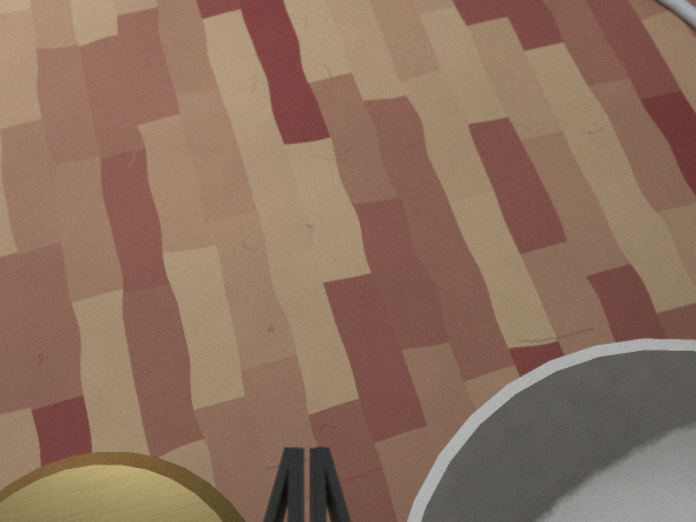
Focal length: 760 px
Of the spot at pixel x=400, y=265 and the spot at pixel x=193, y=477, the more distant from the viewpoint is the spot at pixel x=400, y=265.
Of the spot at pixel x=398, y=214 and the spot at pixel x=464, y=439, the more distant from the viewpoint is the spot at pixel x=398, y=214.
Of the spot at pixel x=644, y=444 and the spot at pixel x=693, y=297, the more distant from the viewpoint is the spot at pixel x=693, y=297.
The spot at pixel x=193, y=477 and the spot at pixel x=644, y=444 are 122 mm apart.
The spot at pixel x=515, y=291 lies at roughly 244 mm from the camera.
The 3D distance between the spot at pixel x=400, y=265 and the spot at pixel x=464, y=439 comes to 76 mm.
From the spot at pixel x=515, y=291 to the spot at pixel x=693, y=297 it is 55 mm.
